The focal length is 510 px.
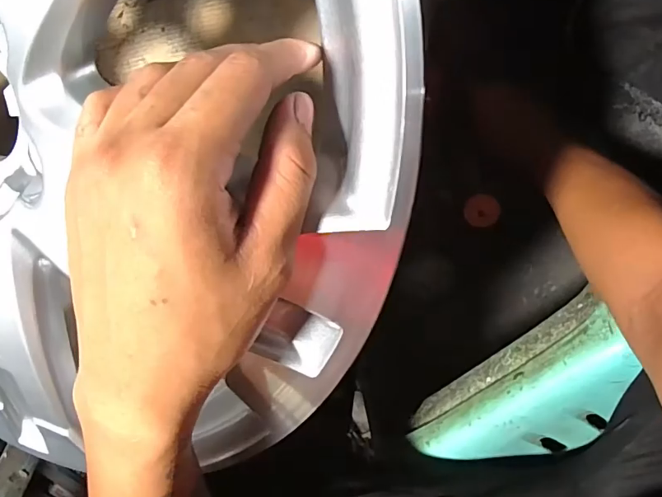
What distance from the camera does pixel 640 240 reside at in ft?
0.876

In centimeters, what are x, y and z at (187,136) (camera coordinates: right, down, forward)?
(-4.3, -3.3, 14.4)

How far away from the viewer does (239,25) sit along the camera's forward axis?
1.164 feet

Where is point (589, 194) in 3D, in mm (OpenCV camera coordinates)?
(182, -40, 325)

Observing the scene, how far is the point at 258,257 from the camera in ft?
0.540

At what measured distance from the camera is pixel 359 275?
0.193m

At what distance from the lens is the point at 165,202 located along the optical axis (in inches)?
5.64

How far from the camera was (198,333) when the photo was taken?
6.37 inches

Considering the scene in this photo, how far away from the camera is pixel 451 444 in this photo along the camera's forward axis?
0.403 meters

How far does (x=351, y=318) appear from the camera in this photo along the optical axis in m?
0.204

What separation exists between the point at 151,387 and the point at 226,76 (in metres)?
0.104

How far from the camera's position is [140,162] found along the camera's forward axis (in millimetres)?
142

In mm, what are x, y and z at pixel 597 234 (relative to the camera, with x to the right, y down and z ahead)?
(178, -11, 307)
